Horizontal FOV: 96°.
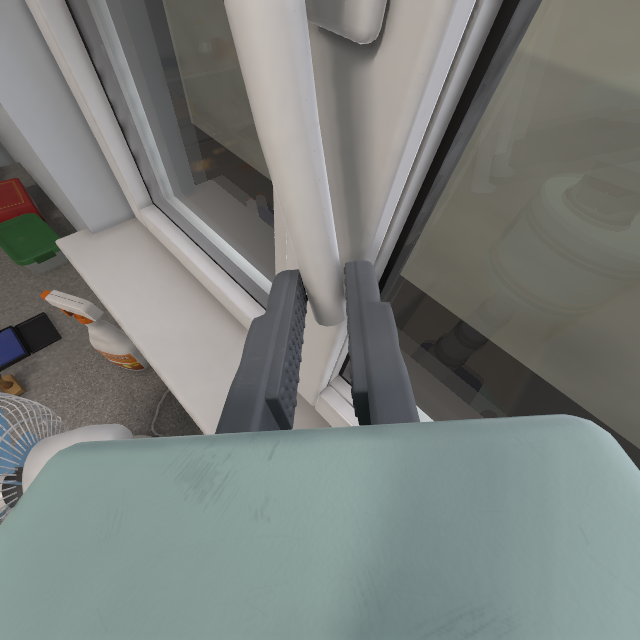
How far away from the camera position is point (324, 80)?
108 mm

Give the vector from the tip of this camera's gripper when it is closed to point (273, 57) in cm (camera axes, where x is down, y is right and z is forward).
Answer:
(-2.8, -1.3, -7.0)

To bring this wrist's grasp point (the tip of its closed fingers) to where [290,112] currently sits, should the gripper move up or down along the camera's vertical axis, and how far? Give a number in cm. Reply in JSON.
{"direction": "up", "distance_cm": 2.1}

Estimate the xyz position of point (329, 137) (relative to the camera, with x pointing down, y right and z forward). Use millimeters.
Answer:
(-78, 4, 121)

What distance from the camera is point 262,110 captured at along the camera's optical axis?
6.9 centimetres

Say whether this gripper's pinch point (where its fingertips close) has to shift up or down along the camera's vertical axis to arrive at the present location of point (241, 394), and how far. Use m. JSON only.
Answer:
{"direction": "down", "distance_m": 0.047}

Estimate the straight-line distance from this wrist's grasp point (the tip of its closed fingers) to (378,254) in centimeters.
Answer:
4.9

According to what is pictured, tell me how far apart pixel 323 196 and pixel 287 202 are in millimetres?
11

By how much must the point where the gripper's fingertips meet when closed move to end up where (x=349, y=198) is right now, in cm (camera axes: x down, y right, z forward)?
(-2.8, 1.1, 0.1)

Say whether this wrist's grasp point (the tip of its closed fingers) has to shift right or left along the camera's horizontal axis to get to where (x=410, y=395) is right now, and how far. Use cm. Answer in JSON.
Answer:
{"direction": "right", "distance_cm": 1.7}

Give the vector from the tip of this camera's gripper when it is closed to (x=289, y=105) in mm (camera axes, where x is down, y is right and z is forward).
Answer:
(-22, -10, -65)

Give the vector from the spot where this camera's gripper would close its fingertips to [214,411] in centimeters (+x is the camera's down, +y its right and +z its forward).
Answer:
(16.0, -15.4, 27.7)

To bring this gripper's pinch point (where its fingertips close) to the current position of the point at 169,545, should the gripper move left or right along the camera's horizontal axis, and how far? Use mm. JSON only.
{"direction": "left", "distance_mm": 21}

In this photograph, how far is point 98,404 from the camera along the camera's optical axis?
2.269ft

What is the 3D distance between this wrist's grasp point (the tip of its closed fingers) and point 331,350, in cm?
12.6

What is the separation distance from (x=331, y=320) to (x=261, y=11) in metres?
0.088

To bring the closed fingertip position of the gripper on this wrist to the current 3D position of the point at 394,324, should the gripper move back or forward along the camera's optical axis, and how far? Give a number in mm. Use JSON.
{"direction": "back", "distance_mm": 53}

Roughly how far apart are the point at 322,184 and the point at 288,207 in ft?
0.039

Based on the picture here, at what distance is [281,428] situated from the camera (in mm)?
77

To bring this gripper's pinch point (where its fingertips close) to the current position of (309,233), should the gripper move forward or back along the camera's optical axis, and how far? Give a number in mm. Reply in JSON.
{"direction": "back", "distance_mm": 42}
